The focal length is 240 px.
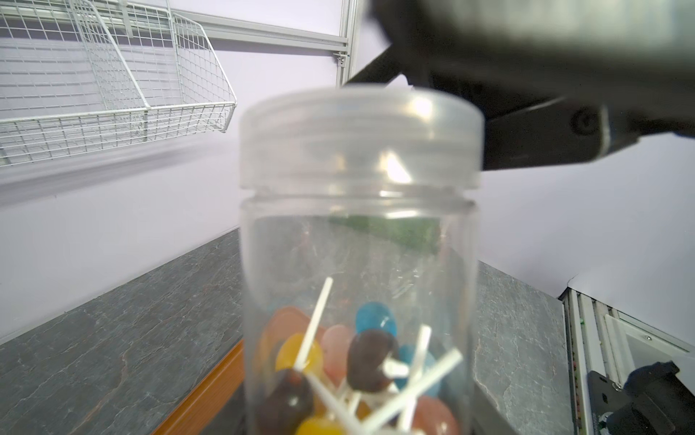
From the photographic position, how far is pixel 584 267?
565mm

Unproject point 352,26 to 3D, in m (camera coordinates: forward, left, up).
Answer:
(0.655, -0.005, 0.472)

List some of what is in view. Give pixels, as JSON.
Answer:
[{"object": "candies", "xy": [370, 358]}, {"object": "translucent lid", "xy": [361, 139]}]

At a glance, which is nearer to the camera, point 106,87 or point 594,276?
point 106,87

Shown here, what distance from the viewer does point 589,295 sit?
22.80 inches

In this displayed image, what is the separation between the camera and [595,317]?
21.29 inches

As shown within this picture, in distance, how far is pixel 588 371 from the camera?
0.44m

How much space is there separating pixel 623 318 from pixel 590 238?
18.4cm

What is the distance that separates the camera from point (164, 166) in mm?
456

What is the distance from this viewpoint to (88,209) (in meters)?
0.39

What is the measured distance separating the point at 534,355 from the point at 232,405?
554 mm

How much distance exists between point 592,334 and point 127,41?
37.21 inches

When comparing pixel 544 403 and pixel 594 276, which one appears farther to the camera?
pixel 594 276

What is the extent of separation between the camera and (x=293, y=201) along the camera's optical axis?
0.07 m

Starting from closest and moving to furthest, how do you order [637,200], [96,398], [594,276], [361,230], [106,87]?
[361,230], [96,398], [106,87], [637,200], [594,276]

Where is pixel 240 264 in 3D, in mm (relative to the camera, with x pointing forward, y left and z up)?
(514, 233, -97)

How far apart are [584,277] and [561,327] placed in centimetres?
15.9

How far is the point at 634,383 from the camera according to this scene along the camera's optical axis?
29.4 centimetres
